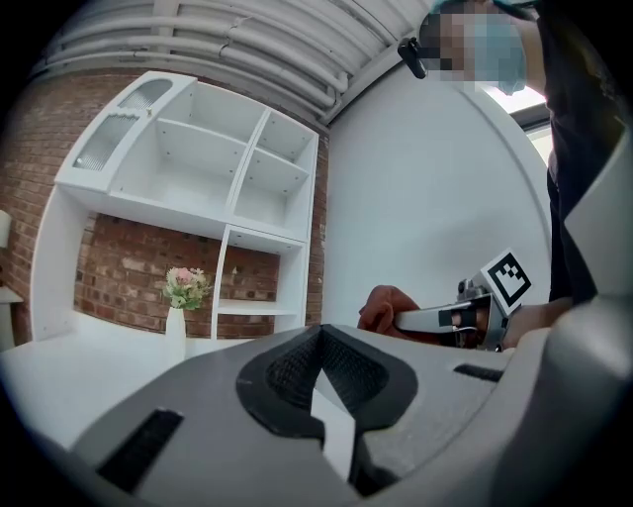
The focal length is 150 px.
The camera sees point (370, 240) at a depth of 28.8 inches.
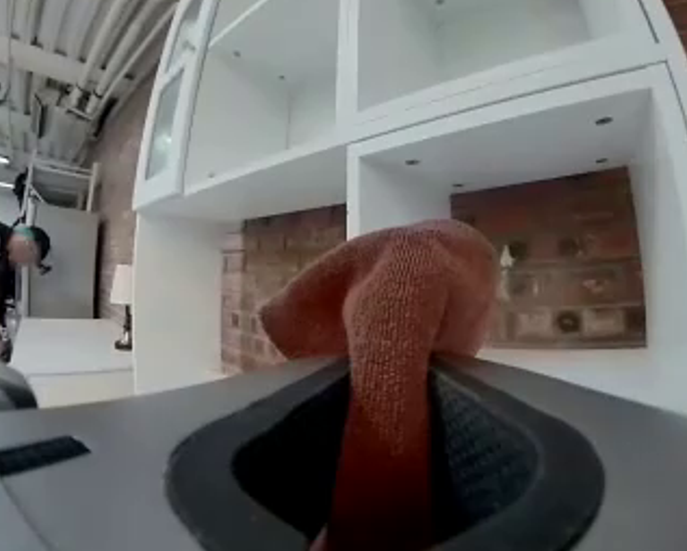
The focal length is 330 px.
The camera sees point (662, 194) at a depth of 7.1 inches.
